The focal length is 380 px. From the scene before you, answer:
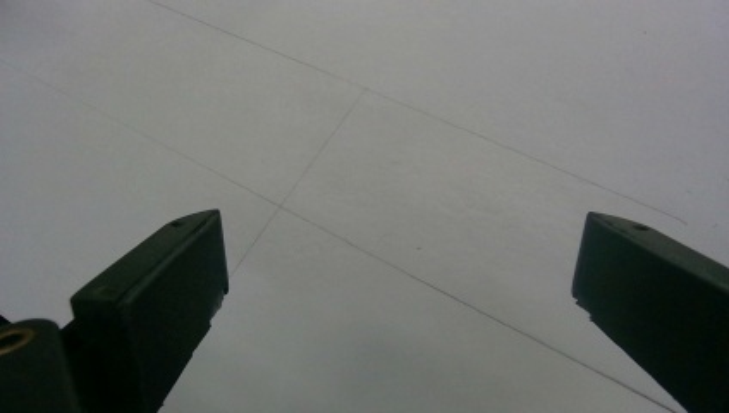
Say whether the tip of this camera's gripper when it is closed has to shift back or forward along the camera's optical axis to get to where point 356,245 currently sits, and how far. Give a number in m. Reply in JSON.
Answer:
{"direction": "forward", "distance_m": 0.075}

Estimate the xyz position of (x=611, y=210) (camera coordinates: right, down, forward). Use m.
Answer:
(0.130, 0.003, 0.195)

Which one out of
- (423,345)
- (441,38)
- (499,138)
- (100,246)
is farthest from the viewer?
(441,38)

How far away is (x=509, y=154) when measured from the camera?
0.210 meters

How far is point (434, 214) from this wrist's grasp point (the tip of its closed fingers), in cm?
8.7

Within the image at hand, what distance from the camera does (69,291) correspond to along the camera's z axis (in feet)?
0.579

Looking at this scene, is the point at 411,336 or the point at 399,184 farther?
the point at 399,184

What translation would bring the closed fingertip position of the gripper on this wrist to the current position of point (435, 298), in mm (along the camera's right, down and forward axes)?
(25, 37, 64)

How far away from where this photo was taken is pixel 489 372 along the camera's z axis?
16.2 cm

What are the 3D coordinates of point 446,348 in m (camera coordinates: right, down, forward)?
(0.037, 0.064, 0.166)

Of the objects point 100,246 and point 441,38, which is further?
point 441,38

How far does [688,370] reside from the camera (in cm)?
6.7

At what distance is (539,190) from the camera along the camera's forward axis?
0.200 metres

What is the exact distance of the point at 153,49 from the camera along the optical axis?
248mm

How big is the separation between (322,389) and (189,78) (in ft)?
0.655

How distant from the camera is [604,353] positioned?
16.5cm

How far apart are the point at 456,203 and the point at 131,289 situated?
16.2 centimetres

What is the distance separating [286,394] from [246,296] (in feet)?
0.155

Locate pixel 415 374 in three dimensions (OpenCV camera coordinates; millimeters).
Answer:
(22, 73, 162)

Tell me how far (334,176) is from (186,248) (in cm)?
13.2

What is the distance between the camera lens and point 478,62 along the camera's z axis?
240 millimetres

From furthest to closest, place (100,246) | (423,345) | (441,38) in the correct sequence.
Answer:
(441,38) > (100,246) > (423,345)

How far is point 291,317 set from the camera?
0.172 m

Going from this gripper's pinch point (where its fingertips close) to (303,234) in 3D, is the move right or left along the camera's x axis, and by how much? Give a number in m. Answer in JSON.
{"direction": "left", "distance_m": 0.039}

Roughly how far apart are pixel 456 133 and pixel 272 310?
139 mm

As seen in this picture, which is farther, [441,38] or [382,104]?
[441,38]

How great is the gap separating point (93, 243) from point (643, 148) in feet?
0.990
